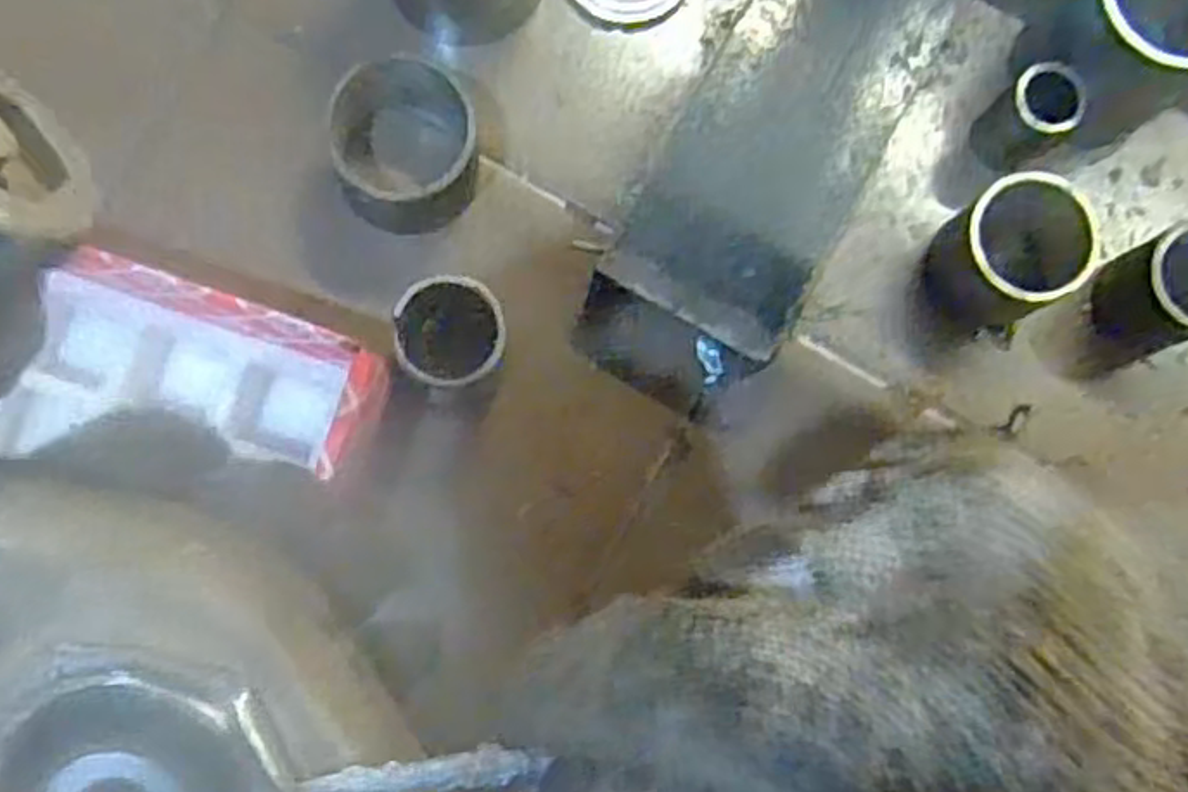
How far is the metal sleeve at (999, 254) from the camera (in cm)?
58.3
